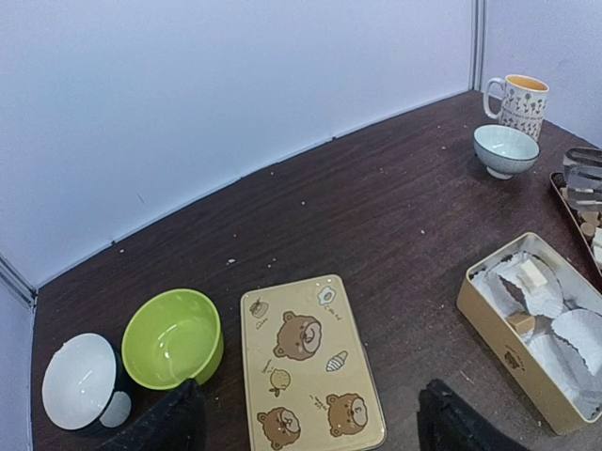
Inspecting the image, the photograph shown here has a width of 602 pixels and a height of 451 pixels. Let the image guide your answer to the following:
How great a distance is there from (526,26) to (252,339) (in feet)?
2.86

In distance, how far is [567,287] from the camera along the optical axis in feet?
0.86

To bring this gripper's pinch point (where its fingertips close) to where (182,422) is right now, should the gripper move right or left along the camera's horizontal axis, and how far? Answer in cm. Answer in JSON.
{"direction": "left", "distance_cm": 3.7}

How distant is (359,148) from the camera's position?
0.56 metres

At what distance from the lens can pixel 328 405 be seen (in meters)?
0.25

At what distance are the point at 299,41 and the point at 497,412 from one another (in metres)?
0.59

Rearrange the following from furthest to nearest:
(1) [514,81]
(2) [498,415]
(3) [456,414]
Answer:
(1) [514,81] > (2) [498,415] > (3) [456,414]

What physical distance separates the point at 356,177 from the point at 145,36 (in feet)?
1.30

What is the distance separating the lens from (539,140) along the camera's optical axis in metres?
0.51

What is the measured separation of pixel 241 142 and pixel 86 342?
404 mm

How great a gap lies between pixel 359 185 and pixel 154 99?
34.9 cm

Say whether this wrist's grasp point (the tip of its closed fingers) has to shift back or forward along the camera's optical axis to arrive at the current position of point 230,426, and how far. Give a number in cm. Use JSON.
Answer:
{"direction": "forward", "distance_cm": 16.2}

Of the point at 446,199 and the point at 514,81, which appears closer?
the point at 446,199

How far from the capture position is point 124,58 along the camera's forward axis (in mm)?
359

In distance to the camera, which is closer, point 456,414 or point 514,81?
point 456,414

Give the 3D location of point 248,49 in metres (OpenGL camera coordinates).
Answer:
(-0.098, 0.302, -0.447)

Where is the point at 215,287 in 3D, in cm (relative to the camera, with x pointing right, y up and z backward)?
(-11.7, -6.5, -38.3)

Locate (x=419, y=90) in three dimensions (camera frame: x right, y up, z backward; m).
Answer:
(0.264, 0.345, -0.672)

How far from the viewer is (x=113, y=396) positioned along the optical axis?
226 millimetres

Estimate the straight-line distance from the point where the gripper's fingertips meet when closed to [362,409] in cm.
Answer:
18.1

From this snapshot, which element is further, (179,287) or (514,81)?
(514,81)

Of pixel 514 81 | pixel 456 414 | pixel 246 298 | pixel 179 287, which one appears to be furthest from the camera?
pixel 514 81

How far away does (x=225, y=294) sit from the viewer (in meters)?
0.37

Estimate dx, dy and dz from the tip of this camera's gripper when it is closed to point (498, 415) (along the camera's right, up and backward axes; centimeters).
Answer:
(16.9, -11.0, -12.6)

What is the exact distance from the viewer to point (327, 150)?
575 mm

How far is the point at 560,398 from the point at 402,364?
0.500 feet

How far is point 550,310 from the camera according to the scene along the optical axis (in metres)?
0.27
